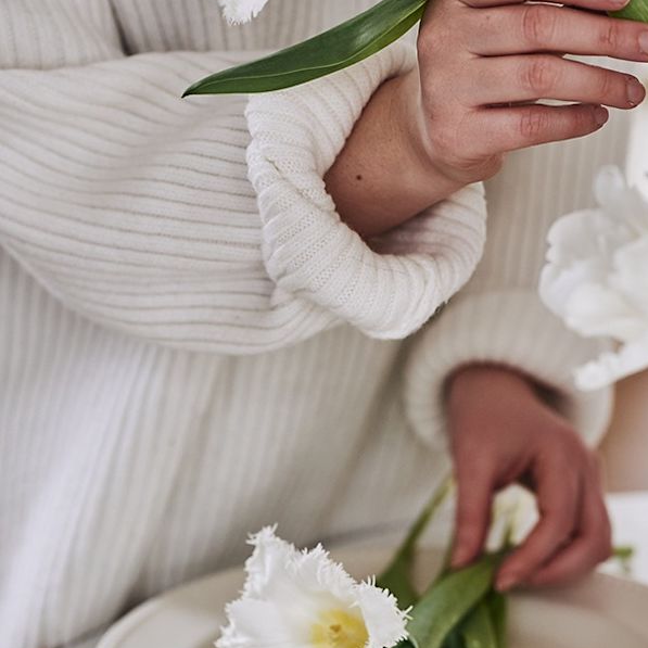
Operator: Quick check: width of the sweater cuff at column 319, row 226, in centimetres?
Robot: around 11.7 centimetres
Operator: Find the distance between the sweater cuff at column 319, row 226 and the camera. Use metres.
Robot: around 0.761 metres
